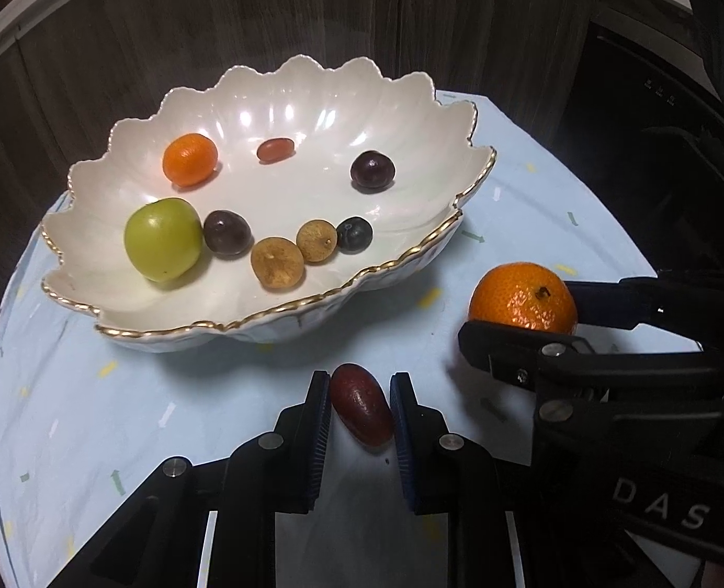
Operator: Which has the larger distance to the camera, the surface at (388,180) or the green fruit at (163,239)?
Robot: surface at (388,180)
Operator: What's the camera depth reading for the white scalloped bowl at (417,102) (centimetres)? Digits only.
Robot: 21
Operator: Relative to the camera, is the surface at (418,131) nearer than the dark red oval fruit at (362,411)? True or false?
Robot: false
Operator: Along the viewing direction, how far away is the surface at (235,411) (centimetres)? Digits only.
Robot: 14
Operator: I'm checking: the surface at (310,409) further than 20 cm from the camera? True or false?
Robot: false
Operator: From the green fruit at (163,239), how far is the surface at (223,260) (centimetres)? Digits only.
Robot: 4
